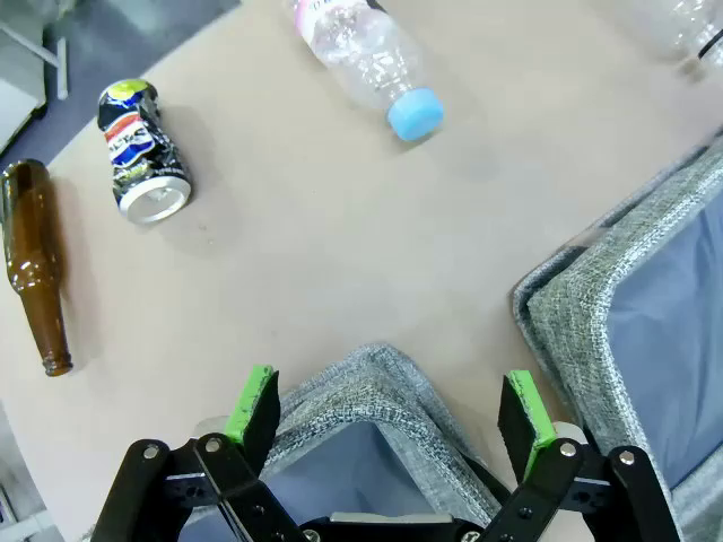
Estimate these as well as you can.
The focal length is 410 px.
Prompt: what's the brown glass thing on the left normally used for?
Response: holding a drink

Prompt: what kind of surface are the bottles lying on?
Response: a beige tabletop

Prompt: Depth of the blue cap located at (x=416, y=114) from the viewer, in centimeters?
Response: 22.3

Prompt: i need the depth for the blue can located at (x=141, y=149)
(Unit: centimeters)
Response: 24.7

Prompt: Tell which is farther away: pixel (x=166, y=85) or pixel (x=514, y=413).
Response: pixel (x=166, y=85)

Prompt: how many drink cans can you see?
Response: just one

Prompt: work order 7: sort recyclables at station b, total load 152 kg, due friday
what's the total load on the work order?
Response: 152 kg

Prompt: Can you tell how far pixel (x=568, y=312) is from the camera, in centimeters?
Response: 15.4

